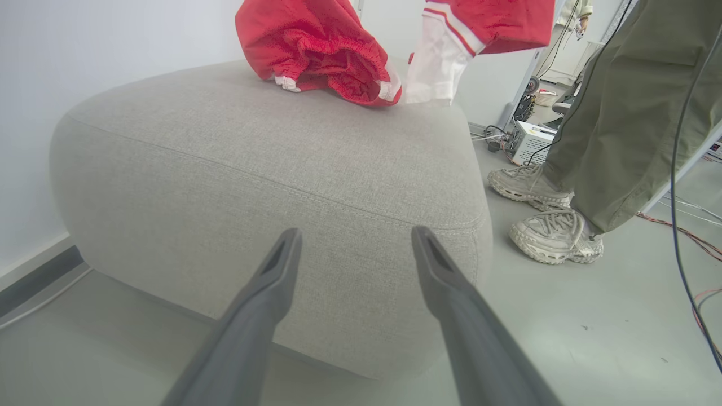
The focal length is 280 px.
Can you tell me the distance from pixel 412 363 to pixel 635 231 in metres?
1.225

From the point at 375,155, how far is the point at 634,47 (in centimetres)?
65.4

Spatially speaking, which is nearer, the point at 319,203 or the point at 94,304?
the point at 319,203

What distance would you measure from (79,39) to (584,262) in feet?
4.054

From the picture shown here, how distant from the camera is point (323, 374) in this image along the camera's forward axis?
439 millimetres

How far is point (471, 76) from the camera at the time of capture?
138.0 cm

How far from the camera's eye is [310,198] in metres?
0.261

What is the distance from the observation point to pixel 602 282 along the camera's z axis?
2.444 feet

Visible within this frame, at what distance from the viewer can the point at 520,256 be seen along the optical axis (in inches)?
30.57

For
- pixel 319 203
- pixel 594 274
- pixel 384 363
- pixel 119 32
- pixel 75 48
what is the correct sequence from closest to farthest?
pixel 319 203 → pixel 384 363 → pixel 75 48 → pixel 119 32 → pixel 594 274

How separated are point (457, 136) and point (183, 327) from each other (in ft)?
1.800

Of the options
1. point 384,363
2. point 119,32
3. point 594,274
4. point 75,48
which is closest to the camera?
point 384,363

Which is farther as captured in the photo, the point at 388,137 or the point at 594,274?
the point at 594,274

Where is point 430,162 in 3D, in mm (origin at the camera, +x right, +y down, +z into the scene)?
(77, -59, 314)

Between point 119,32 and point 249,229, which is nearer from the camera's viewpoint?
point 249,229

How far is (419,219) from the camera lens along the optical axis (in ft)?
0.854

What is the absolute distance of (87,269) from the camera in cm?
50.1

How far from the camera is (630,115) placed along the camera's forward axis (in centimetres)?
54.7

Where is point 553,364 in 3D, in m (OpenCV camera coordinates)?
(0.376, 0.297, 0.525)

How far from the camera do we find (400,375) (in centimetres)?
33.0

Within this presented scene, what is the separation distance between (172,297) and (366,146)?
0.321 meters

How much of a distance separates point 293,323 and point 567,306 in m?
0.679

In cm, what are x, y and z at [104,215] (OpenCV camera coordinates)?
(-30.4, 0.2, 30.9)
